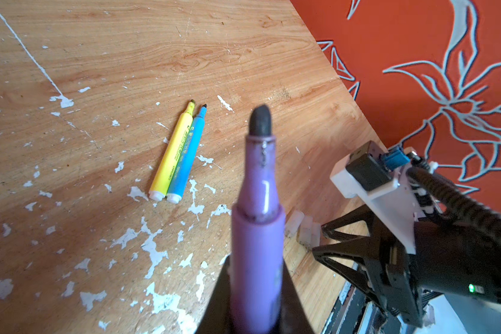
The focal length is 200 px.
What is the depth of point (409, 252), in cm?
18.1
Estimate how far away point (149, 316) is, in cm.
16.9
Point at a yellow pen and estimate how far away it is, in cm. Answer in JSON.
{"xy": [159, 187], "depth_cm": 19.7}
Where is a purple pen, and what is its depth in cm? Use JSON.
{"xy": [259, 281], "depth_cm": 5.3}
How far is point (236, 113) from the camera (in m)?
0.301
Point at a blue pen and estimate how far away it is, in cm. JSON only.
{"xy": [177, 186], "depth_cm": 20.5}
